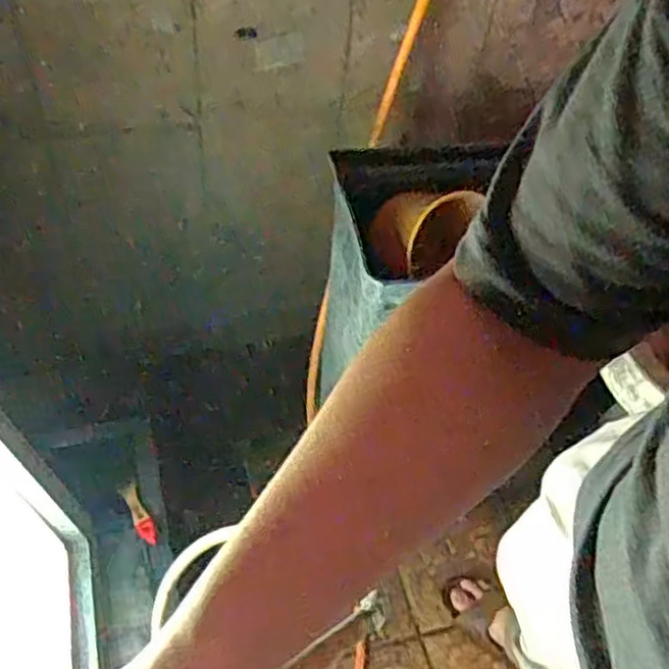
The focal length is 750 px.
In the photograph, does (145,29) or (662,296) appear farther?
(145,29)

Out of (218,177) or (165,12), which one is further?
(218,177)

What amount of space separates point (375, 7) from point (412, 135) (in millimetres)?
177

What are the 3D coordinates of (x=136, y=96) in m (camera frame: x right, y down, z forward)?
(-0.257, -0.308, 0.968)

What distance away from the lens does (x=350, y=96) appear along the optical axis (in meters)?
1.085

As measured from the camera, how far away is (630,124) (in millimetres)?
241

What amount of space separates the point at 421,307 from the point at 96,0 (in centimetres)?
74.5

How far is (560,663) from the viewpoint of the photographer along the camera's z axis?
2.641ft

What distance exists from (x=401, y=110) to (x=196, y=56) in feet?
0.913

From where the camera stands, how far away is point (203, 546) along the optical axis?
84.1cm

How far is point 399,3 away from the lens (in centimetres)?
99.8

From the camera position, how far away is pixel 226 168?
1.119 meters

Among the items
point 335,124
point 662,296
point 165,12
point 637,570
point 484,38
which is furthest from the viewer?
point 335,124

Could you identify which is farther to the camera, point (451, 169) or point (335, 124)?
point (335, 124)

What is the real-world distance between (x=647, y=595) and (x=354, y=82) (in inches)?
33.25

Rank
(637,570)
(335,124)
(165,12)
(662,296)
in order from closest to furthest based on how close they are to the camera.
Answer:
(662,296) < (637,570) < (165,12) < (335,124)

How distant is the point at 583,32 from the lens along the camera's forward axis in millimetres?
1084

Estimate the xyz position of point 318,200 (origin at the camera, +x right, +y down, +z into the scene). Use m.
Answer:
(-0.027, -0.223, 1.253)

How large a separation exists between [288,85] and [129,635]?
748 millimetres

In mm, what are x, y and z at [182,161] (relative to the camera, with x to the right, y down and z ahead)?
(-219, -248, 1074)

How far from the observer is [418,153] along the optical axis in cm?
98.2

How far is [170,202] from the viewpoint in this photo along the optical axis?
3.754 ft

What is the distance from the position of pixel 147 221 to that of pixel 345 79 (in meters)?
0.371
